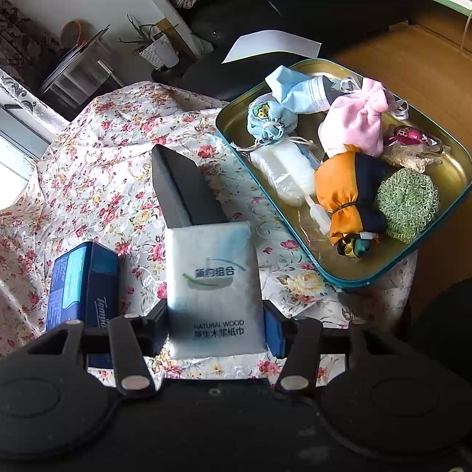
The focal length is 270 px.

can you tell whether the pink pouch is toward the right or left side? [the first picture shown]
right

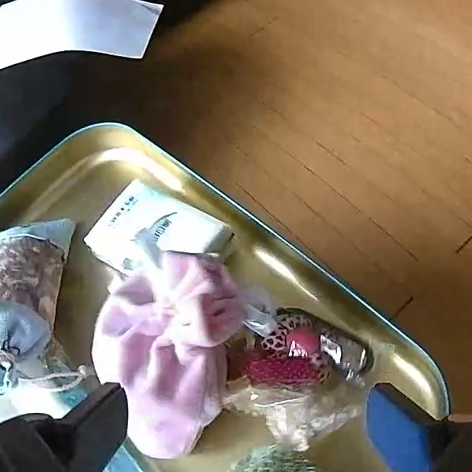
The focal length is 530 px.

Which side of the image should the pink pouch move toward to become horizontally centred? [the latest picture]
right

